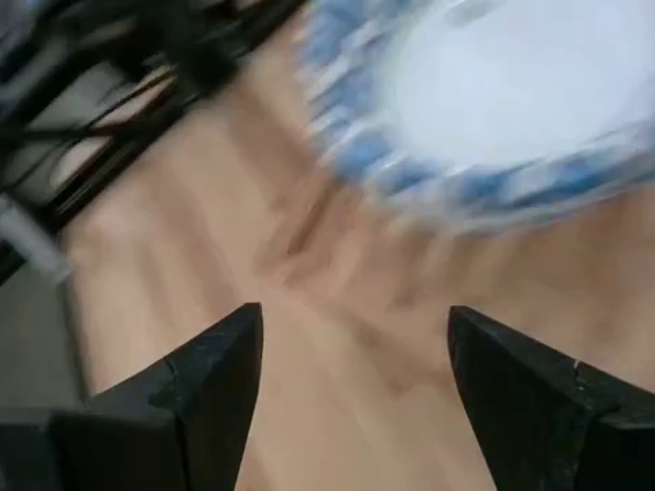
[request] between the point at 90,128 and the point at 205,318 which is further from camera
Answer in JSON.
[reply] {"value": "point at 90,128"}
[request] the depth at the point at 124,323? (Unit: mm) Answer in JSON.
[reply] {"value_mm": 593}
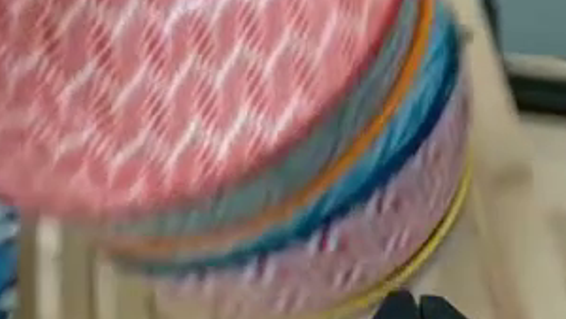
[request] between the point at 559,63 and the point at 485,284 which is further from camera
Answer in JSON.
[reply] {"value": "point at 559,63"}
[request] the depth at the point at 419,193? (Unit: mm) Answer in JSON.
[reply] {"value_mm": 158}
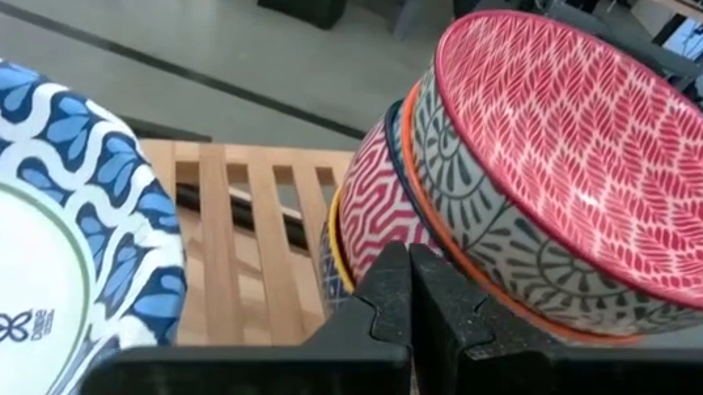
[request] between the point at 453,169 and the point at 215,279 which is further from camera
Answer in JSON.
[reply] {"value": "point at 215,279"}
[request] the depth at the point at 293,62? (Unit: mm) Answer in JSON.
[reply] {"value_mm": 2416}
